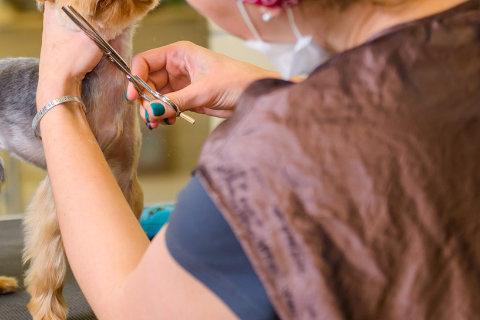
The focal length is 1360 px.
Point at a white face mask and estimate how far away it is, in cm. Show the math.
Position in the image: (287, 52)
Edge pixels: (237, 6), (320, 65)
Apparent size = √((320 − 237)² + (65 − 6)²) = 102 px
Real size ≈ 9.3 cm
Distance = focal length × real size / apparent size = 1360 × 9.3 / 102 = 124.0 cm
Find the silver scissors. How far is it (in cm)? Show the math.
Position in the image: (121, 65)
Edge pixels: (62, 6), (194, 123)
Apparent size = √((194 − 62)² + (123 − 6)²) = 176 px
Real size ≈ 17.4 cm
Distance = focal length × real size / apparent size = 1360 × 17.4 / 176 = 134.5 cm
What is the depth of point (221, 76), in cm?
141.0
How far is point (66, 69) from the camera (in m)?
1.333
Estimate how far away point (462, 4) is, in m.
1.175
